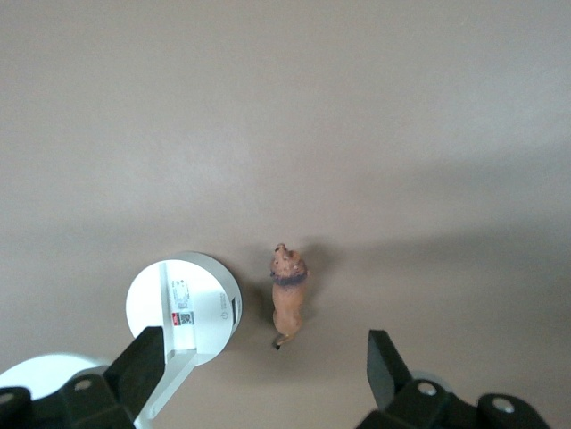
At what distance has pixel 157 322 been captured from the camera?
35.8cm

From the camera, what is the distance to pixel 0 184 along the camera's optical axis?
0.405 metres

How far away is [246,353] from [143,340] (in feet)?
0.917

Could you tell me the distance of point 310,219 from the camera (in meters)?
0.363

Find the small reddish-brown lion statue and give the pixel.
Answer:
(287, 294)

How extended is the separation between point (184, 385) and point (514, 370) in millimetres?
365

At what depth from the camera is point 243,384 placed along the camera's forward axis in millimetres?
398

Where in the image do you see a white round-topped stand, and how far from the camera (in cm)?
(182, 307), 35.8 cm

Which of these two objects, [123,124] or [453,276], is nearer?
[453,276]

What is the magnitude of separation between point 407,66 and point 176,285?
0.316 m

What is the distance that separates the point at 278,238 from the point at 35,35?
34.6 centimetres

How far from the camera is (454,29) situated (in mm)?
321

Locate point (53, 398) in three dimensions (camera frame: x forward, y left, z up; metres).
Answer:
(0.104, 0.071, -0.054)

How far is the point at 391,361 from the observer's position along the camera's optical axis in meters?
0.122

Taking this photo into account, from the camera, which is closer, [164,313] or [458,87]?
[458,87]

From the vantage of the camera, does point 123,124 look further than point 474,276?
Yes

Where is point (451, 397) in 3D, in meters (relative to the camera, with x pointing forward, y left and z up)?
(0.103, -0.049, -0.054)

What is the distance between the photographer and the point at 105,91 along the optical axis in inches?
14.69

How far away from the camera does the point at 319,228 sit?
0.363 meters
